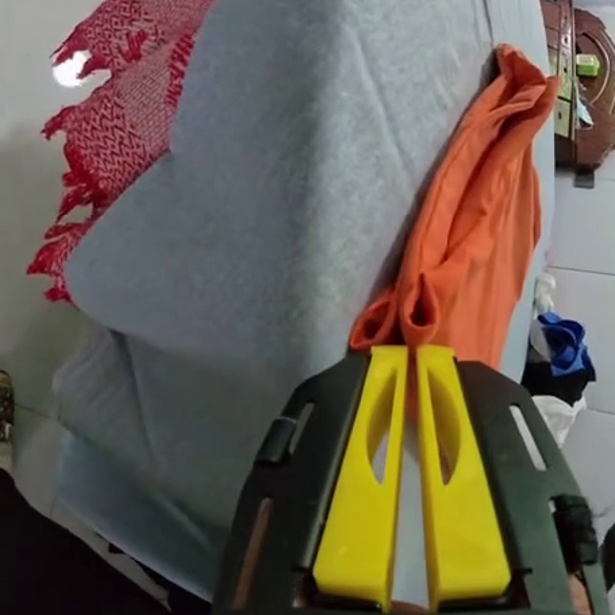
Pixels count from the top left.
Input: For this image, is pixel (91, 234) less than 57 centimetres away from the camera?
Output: Yes.
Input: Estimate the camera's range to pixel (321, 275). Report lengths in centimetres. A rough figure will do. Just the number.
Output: 17
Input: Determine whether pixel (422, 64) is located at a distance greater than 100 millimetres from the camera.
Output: Yes.
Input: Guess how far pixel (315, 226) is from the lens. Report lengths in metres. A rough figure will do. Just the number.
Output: 0.17
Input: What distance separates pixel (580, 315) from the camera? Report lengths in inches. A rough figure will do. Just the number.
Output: 57
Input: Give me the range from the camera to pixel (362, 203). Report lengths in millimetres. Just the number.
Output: 189
